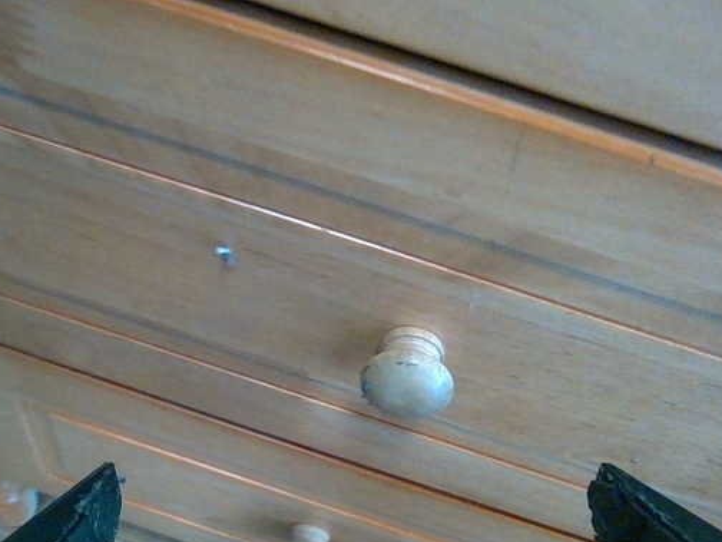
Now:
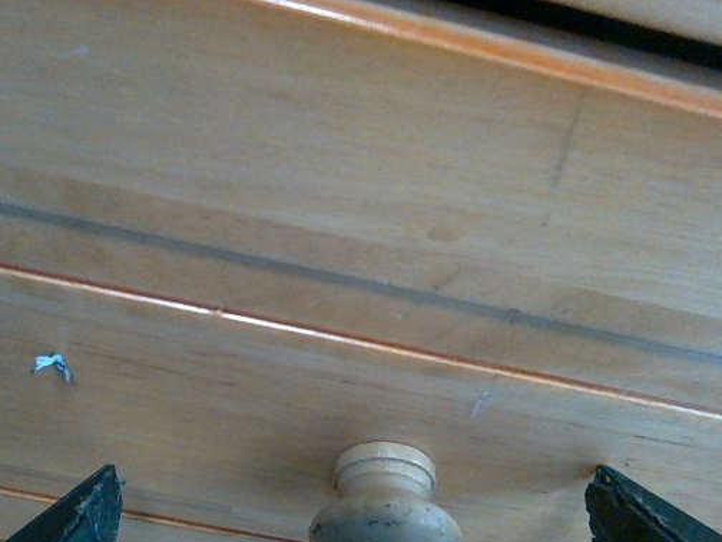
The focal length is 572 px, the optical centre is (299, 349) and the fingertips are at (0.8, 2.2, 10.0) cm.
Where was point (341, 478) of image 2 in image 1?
[384, 346]
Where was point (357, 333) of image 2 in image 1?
[403, 249]
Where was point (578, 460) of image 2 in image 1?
[534, 352]
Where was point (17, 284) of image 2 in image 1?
[216, 202]
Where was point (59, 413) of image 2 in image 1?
[216, 290]
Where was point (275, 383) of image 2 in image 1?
[352, 278]
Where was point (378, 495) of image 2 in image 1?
[405, 351]
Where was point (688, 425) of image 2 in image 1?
[601, 330]
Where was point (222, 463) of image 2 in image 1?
[310, 336]
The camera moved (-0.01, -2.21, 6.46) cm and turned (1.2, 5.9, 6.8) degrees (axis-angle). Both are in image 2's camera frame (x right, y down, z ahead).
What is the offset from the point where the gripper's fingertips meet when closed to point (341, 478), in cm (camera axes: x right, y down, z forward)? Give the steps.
Same point in image 1: (384, 346)
Lens distortion: small
Corrected for the turn = (384, 346) rotated by (-1.2, -5.9, -6.8) degrees = (324, 351)
Disparity in y = 351 - 478 = -127 px
Pixels from centre = 351 - 349 = 2 px
Depth = (focal length * move down - pixels from centre * move ahead) / disparity = (572 * (-2.21) - 2 * 6.46) / (-127) = (-1264.12 - 12.92) / (-127) = -1277.04 / (-127) = 10.1 cm
Right of the camera = (x - centre x) * depth / focal length = (341 - 299) * 10.1 / 572 = 0.7 cm
Down from the camera = (y - centre y) * depth / focal length = (478 - 349) * 10.1 / 572 = 2.3 cm
From the fingertips = (right, down, depth) - fingertips = (0.7, 2.3, 10.1) - (0.8, 2.2, 10.0) = (-0.1, 0.1, 0.1) cm
Would the fingertips close on that exact spot? yes
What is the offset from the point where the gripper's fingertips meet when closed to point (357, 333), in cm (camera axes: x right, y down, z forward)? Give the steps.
Same point in image 1: (403, 249)
Lens distortion: small
Corrected for the turn = (403, 249) rotated by (-1.2, -5.9, -6.8) degrees = (331, 254)
Disparity in y = 254 - 333 = -79 px
Pixels from centre = 254 - 349 = -95 px
Depth = (focal length * move down - pixels from centre * move ahead) / disparity = (572 * (-2.21) - (-95) * 6.46) / (-79) = (-1264.12 - (-613.7)) / (-79) = -650.42 / (-79) = 8.2 cm
Right of the camera = (x - centre x) * depth / focal length = (357 - 299) * 8.2 / 572 = 0.8 cm
Down from the camera = (y - centre y) * depth / focal length = (333 - 349) * 8.2 / 572 = -0.2 cm
From the fingertips = (right, down, depth) - fingertips = (0.8, -0.2, 8.2) - (0.8, 2.2, 10.0) = (0.0, -2.4, -1.8) cm
Would the fingertips close on that exact spot? no
